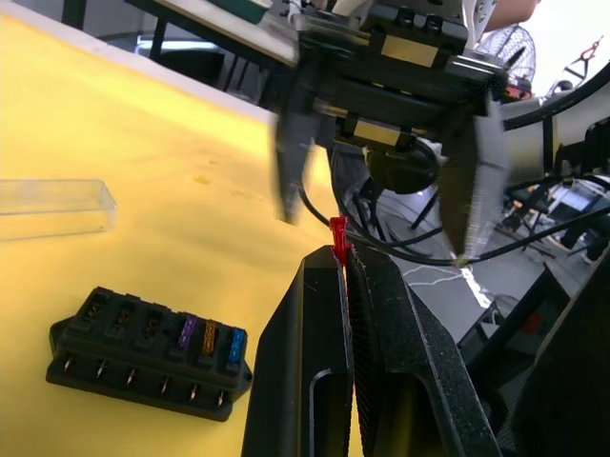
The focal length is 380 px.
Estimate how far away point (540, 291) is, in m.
0.489
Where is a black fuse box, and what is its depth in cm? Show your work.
Position in the image: (148, 353)
Edge pixels: (140, 402), (162, 306)
Size in pixels = √((162 - 140)² + (402 - 306)²) = 98 px
Real size ≈ 4.8 cm
Depth = focal length × real size / size in pixels = 380 × 4.8 / 98 = 18.6 cm
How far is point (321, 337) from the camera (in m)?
0.062
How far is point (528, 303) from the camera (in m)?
0.514
